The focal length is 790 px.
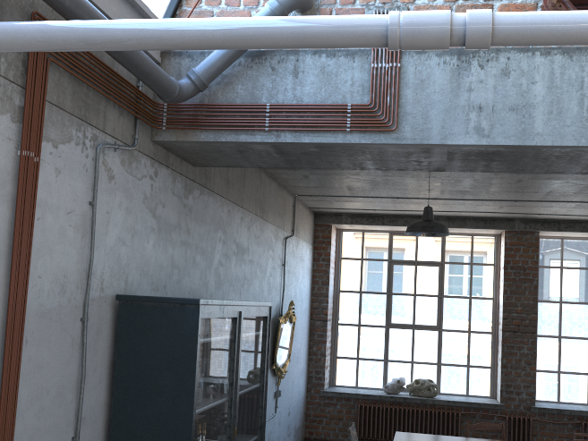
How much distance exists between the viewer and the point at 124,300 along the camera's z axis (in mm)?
5089

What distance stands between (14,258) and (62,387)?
1.00 meters

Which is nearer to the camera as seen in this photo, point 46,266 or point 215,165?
point 46,266

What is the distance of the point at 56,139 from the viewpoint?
4.31 m

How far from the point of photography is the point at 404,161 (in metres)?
6.11

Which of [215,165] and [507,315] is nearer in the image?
[215,165]

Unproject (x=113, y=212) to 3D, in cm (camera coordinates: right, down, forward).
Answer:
(-117, -5, 511)

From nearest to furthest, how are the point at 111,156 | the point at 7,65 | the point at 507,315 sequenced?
1. the point at 7,65
2. the point at 111,156
3. the point at 507,315

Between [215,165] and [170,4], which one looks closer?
[170,4]

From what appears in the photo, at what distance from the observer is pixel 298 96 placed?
561cm

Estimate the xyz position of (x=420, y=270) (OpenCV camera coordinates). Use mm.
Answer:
(2268, 903, 14349)

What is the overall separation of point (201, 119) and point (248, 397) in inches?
95.5

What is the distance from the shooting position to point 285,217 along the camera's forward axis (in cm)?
1112

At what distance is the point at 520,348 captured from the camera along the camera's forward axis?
13.2 metres

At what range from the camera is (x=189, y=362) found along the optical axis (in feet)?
16.4

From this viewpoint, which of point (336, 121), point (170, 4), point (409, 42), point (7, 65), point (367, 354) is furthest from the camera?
point (367, 354)

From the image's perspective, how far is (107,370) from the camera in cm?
510

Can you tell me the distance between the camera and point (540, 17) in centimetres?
221

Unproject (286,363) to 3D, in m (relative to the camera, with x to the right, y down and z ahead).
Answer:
(-0.10, 2.03, 11.24)

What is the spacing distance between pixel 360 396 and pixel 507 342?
2.60 m

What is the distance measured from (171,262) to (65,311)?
1859mm

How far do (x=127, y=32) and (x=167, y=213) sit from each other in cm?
384

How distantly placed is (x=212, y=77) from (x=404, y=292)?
9.46 m
